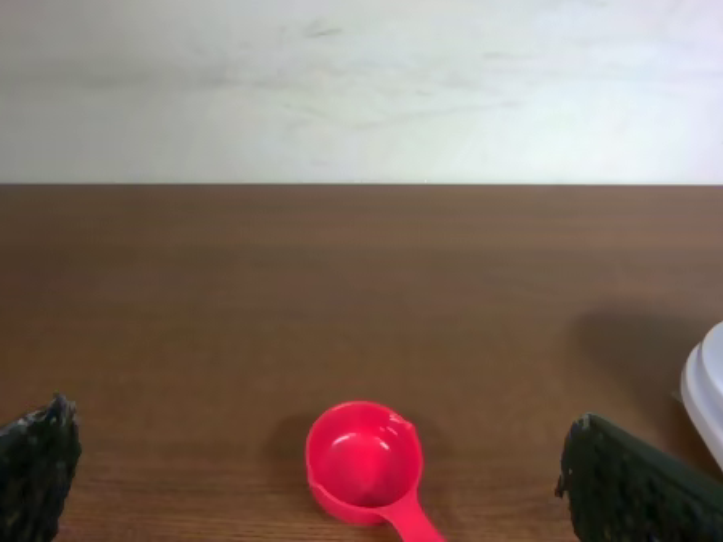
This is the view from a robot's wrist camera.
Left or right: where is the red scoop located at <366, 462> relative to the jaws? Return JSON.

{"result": "right"}

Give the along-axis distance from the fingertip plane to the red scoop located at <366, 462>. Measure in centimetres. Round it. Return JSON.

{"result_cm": 13}

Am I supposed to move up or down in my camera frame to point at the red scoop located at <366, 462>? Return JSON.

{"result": "down"}

